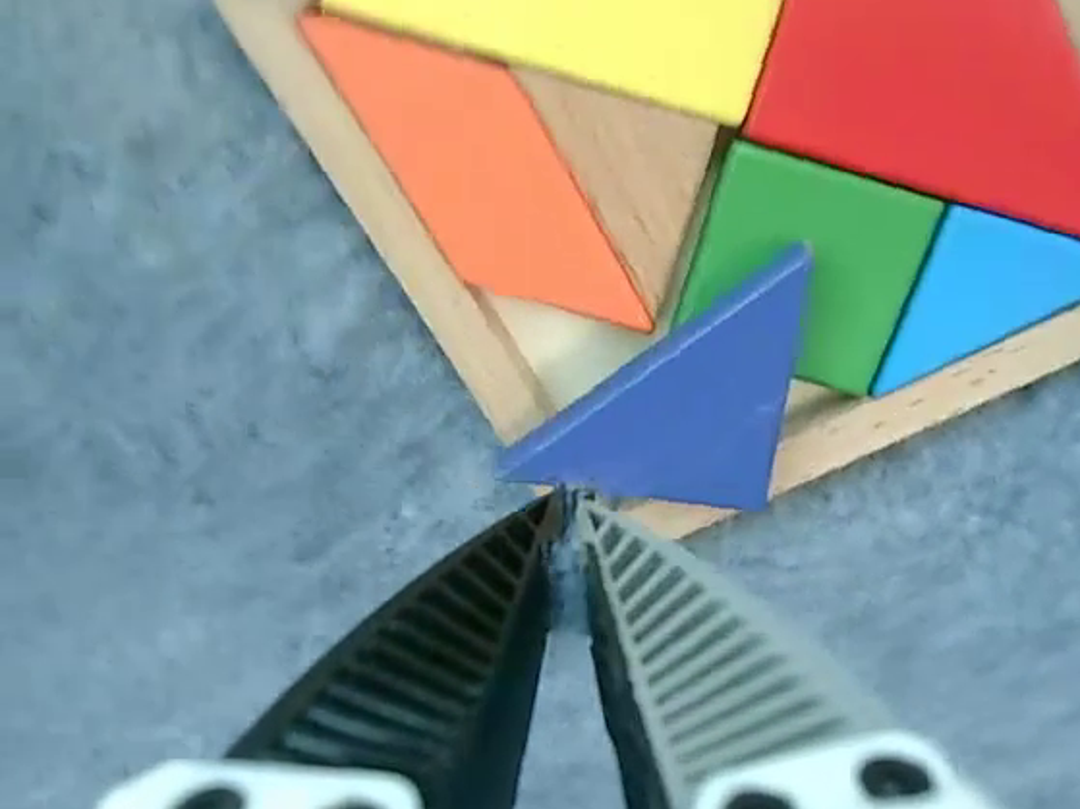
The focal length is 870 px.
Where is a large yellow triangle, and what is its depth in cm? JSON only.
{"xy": [659, 12], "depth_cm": 13.1}
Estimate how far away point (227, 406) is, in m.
0.167
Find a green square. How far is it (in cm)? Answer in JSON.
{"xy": [864, 228], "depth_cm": 14.0}
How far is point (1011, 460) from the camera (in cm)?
16.2
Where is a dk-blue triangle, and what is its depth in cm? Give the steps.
Pixel: (684, 425)
Edge pixels: (647, 351), (758, 507)
Size in the image = √((758 − 647)² + (507 − 351)²) = 191 px
Real size ≈ 3.4 cm
Depth = focal length × real size / size in the image = 870 × 3.4 / 191 = 15.5 cm
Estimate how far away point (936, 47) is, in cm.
13.1
